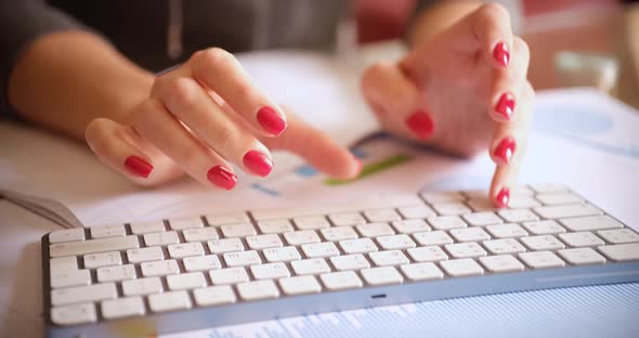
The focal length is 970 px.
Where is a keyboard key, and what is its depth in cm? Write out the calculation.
Pixel: (93, 246)
Edges: (49, 250), (138, 242)
Apparent size = √((138 − 49)² + (250 − 242)²) = 89 px
Actual size ≈ 4.1 cm
Distance = focal length × actual size / apparent size = 970 × 4.1 / 89 = 44.7 cm
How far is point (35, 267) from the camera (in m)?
0.446
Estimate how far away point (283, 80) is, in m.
0.663
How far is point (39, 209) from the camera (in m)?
0.494
